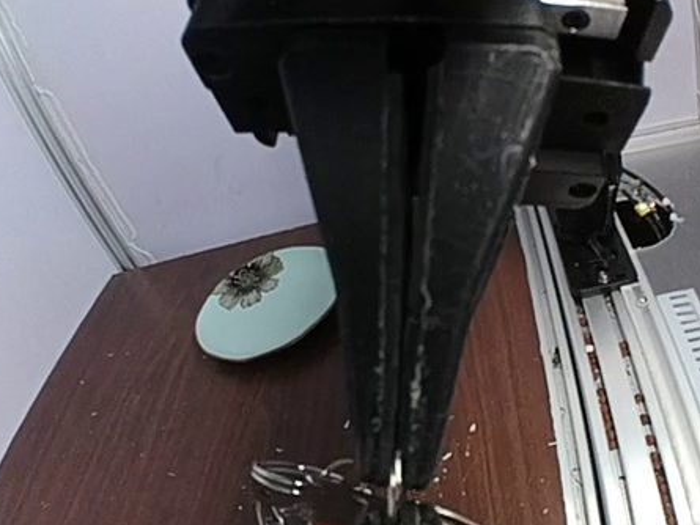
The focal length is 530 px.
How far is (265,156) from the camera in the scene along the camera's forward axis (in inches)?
31.34

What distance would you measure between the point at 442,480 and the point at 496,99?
37.0cm

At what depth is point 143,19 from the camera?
0.679 metres

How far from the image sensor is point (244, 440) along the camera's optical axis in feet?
1.626

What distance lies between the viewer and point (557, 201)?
13.1 centimetres

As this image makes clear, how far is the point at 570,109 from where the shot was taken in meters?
0.108

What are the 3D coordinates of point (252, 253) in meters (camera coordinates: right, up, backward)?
(-0.145, 0.013, -0.781)

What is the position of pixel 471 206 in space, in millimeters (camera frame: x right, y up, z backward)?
(19, 9, -81)

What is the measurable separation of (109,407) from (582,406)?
0.545 m

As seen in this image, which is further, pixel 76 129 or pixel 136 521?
pixel 76 129

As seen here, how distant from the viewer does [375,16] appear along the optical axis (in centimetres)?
8.6

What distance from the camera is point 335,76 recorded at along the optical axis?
86mm

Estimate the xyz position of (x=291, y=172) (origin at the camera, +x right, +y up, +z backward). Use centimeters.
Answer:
(-9.1, 13.9, -80.8)

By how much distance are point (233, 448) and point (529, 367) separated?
0.292 metres

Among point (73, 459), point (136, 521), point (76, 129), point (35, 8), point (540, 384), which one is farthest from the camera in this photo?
point (76, 129)

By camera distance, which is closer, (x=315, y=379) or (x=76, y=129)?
(x=315, y=379)

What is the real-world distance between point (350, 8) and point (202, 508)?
471 millimetres

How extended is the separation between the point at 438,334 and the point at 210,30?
2.72 inches

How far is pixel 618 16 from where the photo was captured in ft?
0.283

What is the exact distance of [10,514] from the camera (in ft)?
1.674

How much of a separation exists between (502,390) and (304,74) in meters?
0.402

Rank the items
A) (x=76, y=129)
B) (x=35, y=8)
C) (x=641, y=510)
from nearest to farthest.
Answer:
(x=641, y=510) < (x=35, y=8) < (x=76, y=129)

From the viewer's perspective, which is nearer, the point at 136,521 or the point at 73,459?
the point at 136,521
